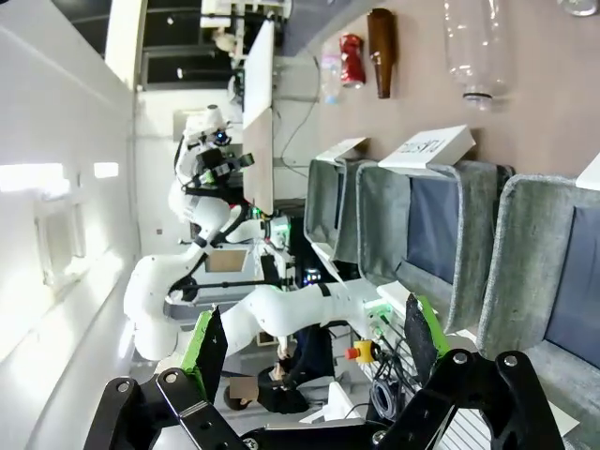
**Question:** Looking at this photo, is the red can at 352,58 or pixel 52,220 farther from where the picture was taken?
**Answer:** Pixel 52,220, it's more distant.

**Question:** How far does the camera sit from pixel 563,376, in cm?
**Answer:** Roughly 27.1 cm from the viewpoint.

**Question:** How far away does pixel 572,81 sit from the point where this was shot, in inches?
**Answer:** Looks like 10.4 in.

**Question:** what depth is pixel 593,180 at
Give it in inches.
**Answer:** I'd estimate 7.6 in.

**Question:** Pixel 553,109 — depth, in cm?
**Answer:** Estimated at 30.1 cm.

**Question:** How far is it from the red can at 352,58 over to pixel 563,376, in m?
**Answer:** Around 0.755 m, point to point.

